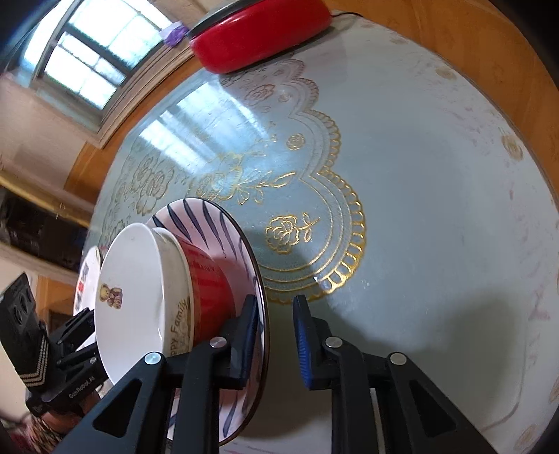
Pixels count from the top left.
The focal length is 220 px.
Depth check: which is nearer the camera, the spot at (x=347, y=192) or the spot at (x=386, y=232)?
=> The spot at (x=386, y=232).
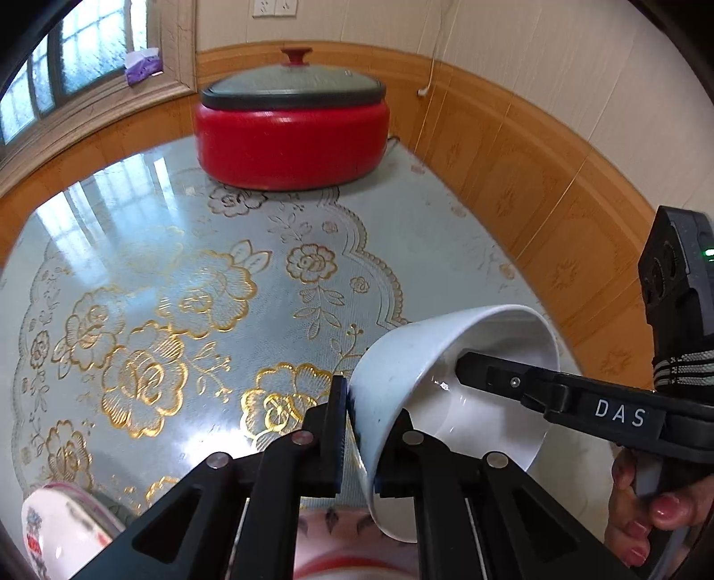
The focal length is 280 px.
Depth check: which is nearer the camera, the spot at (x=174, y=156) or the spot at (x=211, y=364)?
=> The spot at (x=211, y=364).
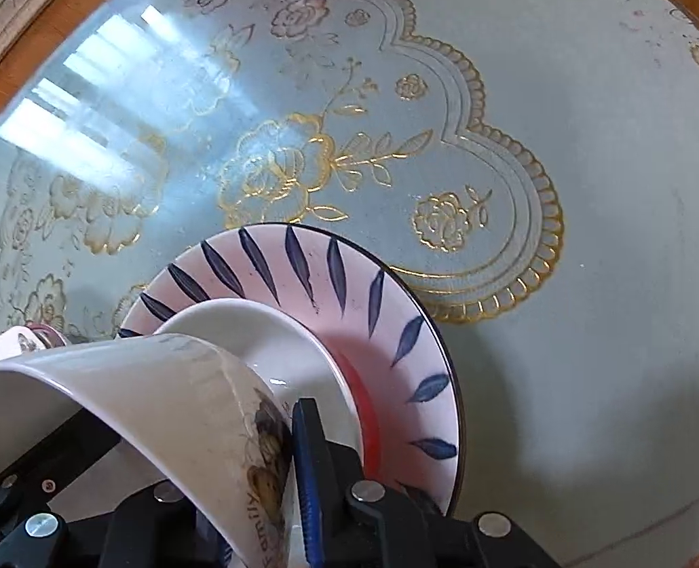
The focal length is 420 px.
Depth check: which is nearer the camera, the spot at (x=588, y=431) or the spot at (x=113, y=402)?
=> The spot at (x=113, y=402).
